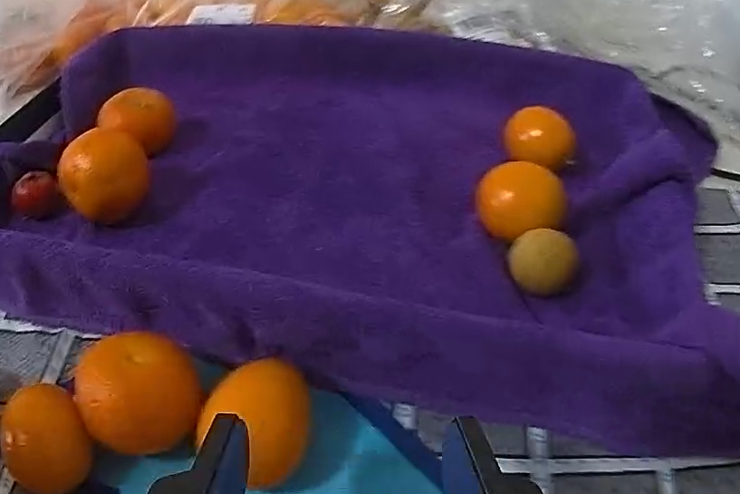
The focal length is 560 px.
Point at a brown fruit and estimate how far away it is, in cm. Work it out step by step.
Position in the image: (542, 261)
Opposite edges: (536, 228), (549, 295)
Size in pixels = √((549 − 536)² + (295 − 228)²) = 68 px
Real size ≈ 2.4 cm
Depth = focal length × real size ÷ size in pixels = 560 × 2.4 ÷ 68 = 19.8 cm
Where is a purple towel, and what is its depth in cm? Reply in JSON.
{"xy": [333, 214], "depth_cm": 23.1}
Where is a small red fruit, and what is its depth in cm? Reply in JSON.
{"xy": [33, 195], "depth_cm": 23.1}
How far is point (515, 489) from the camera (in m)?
0.08
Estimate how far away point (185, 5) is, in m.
0.36
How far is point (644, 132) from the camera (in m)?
0.23
